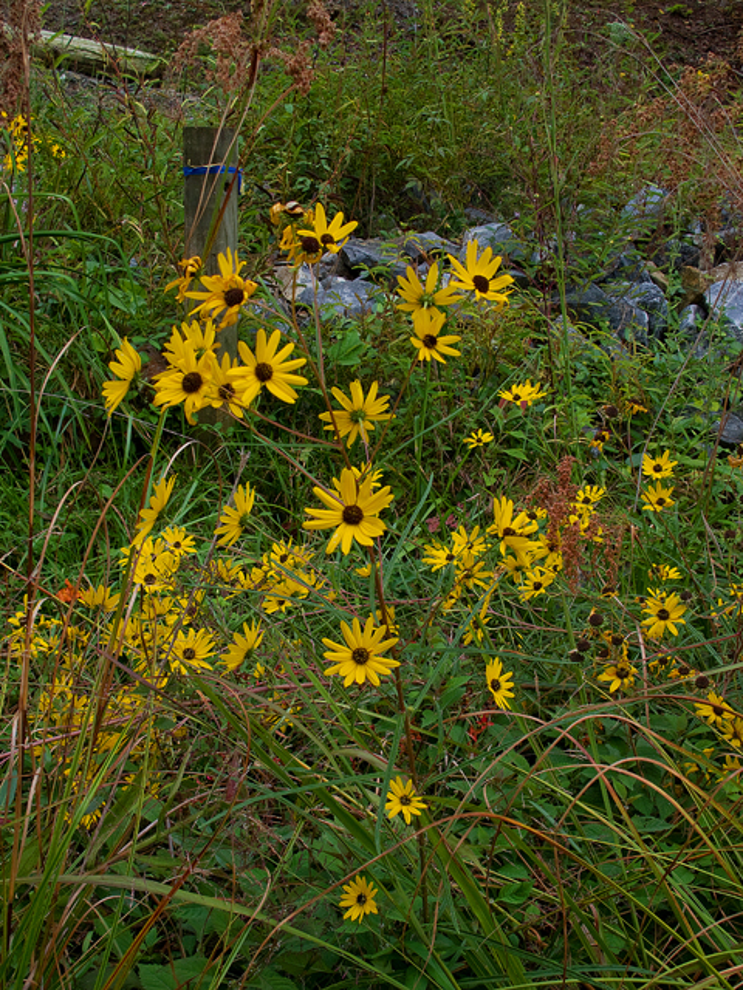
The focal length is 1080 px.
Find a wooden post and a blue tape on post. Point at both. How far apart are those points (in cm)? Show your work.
Wooden post: at (211, 204), depth ≈ 172.4 cm
Blue tape on post: at (215, 172), depth ≈ 164.2 cm
Gap across the image ≈ 3.4 cm
Depth gap = 172.4 − 164.2 = 8.2 cm
Distance = √(gap across the image² + depth gap²) = √(3.4² + 8.2²) = 8.9 cm
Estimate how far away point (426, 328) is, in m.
0.959
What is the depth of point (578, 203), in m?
2.346
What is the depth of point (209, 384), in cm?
92.4
